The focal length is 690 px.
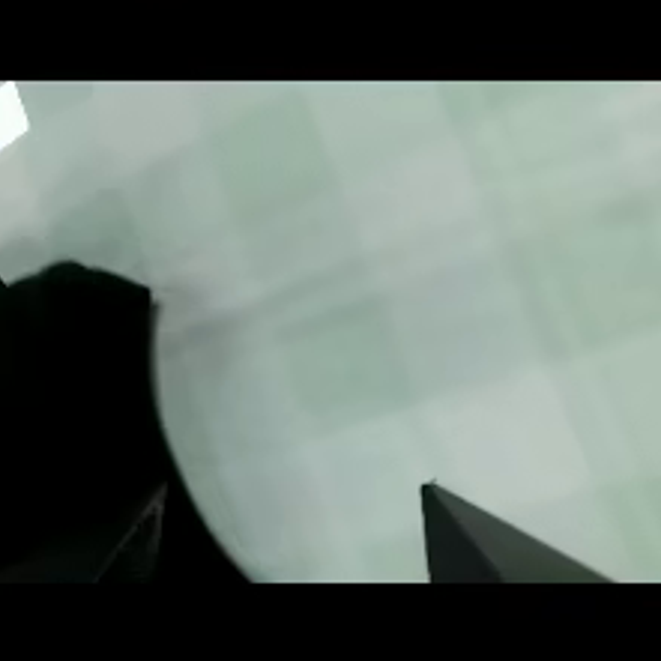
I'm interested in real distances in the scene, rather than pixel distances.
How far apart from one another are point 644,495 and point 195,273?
163mm

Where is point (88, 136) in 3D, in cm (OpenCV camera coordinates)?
(-9.5, -7.7, 27.0)

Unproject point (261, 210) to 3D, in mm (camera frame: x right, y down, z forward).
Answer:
(-24, -42, 243)

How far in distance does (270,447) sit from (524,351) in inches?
3.66

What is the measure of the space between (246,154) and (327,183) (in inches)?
1.31

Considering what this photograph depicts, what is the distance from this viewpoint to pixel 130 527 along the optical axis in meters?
0.156

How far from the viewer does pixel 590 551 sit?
204 millimetres

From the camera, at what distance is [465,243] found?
217 millimetres

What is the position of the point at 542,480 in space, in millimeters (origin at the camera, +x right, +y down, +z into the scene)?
(64, 45, 209)

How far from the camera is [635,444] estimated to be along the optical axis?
7.87 inches

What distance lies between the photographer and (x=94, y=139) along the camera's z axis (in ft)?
0.881

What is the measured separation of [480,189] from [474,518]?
102mm

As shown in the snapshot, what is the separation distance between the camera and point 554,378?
208 mm

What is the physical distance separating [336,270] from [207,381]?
0.064 m

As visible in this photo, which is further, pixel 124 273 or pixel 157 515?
pixel 124 273

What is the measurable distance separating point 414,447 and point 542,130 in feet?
0.340

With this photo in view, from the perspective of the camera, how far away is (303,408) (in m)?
0.238

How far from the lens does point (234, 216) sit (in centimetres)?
24.6

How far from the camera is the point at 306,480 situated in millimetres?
238
